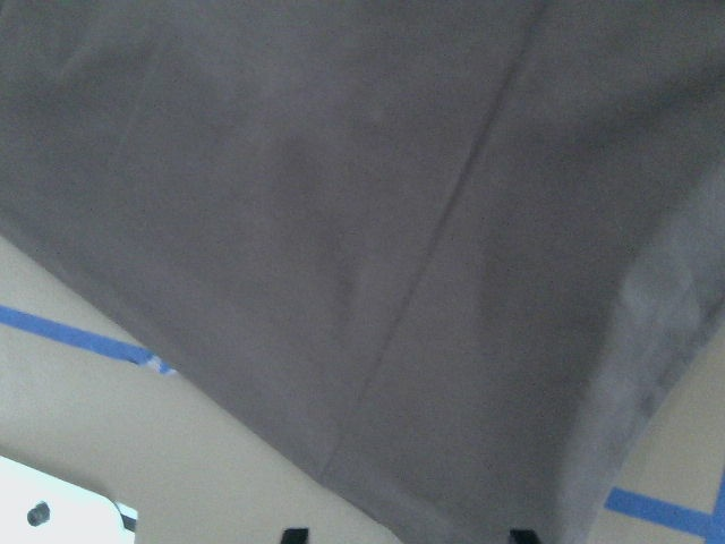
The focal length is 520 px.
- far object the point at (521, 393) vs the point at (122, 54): the point at (122, 54)
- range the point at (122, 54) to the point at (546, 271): 9.3 in
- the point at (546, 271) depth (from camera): 8.9 in
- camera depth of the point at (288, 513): 10.0 in
